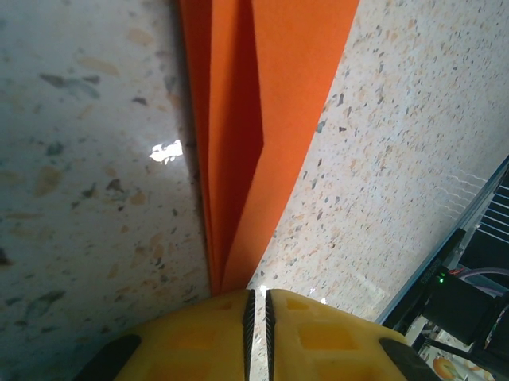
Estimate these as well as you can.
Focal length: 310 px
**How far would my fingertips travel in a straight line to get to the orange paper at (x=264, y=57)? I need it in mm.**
69 mm

